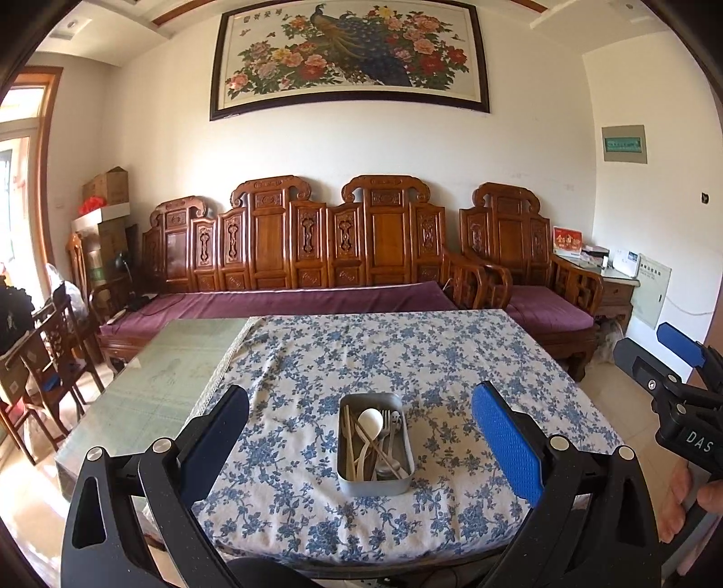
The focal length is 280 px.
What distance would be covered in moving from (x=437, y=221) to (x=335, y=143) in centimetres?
78.0

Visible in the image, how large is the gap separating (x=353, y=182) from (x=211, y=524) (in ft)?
5.376

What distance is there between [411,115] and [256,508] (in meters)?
1.889

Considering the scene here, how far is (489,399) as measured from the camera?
0.100 m

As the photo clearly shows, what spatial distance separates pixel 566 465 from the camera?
0.055 meters

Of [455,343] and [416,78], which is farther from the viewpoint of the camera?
[416,78]

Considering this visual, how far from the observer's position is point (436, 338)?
848 millimetres

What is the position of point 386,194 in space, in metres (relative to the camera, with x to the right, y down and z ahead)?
(0.147, -0.667, 1.539)

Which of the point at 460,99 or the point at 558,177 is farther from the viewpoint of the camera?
the point at 558,177

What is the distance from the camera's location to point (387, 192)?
1536 mm

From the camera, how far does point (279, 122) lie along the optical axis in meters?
1.387

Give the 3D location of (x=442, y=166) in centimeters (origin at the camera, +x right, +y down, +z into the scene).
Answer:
(50.0, -87.3, 150.9)

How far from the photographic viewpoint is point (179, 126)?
1317mm

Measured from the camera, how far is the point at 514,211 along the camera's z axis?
1543 mm

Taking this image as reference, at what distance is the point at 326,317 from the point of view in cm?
99.3

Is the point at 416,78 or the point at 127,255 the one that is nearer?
the point at 416,78

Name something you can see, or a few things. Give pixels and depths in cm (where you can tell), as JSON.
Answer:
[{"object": "grey metal tin", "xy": [375, 484], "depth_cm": 35.9}, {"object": "glass-topped table", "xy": [172, 376]}, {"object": "white spoon", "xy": [371, 421], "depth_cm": 50.0}, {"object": "wooden armchair", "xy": [533, 290], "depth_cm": 150.4}, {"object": "blue floral tablecloth", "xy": [384, 353], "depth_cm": 77.6}]

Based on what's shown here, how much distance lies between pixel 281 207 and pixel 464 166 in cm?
116.4
